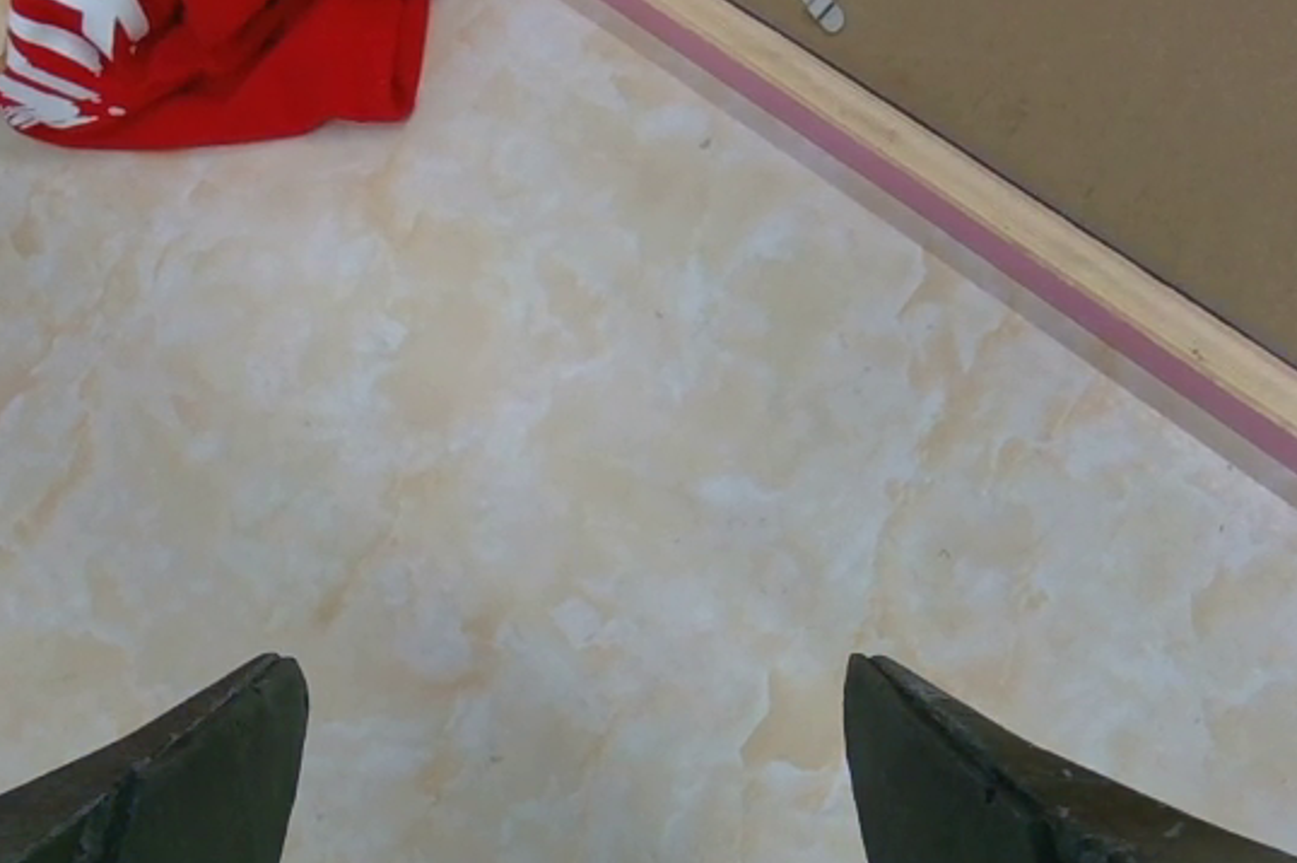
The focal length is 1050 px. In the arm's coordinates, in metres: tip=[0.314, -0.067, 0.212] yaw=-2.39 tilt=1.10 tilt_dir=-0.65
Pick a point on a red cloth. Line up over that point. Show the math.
Red cloth: at (273, 54)
Spot straight below the gripper: (759, 727)
Error right in the image ≈ -0.165 m
Error up in the image ≈ 0.247 m
Image right, in the arm's axes = (cos(yaw), sin(yaw)) = (cos(-2.39), sin(-2.39)) = (-0.731, -0.683)
Image up, in the arm's axes = (-sin(yaw), cos(yaw)) = (0.683, -0.731)
Move = error right · image right + error up · image up = -0.165 · (-0.731, -0.683) + 0.247 · (0.683, -0.731) = (0.289, -0.068) m
Target = tip + move = (0.314, -0.067) + (0.289, -0.068) = (0.603, -0.135) m
Distance to move = √(0.289² + (-0.068)²) = 0.297 m
Lined up already (within 0.02 m)? 0.297 ≥ 0.02, so no
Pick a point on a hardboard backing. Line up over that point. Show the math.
Hardboard backing: at (1295, 133)
Spot straight below the gripper: (759, 727)
Error right in the image ≈ 0.169 m
Error up in the image ≈ 0.176 m
Image right, in the arm's axes = (cos(yaw), sin(yaw)) = (cos(-2.39), sin(-2.39)) = (-0.731, -0.683)
Image up, in the arm's axes = (-sin(yaw), cos(yaw)) = (0.683, -0.731)
Move = error right · image right + error up · image up = 0.169 · (-0.731, -0.683) + 0.176 · (0.683, -0.731) = (-0.003, -0.244) m
Target = tip + move = (0.314, -0.067) + (-0.003, -0.244) = (0.311, -0.311) m
Distance to move = √((-0.003)² + (-0.244)²) = 0.244 m
Lined up already (within 0.02 m)? 0.244 ≥ 0.02, so no
